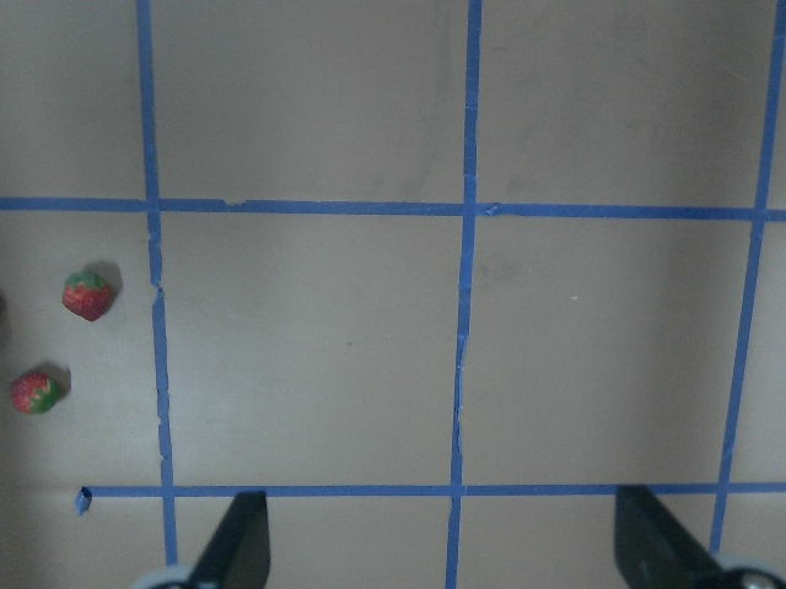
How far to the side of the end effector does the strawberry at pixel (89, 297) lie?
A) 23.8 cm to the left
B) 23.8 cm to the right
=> A) 23.8 cm to the left
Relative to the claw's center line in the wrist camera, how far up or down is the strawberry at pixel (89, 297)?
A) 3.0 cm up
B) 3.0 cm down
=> A) 3.0 cm up
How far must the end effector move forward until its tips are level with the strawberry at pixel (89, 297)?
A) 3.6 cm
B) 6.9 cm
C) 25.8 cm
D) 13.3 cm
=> C) 25.8 cm
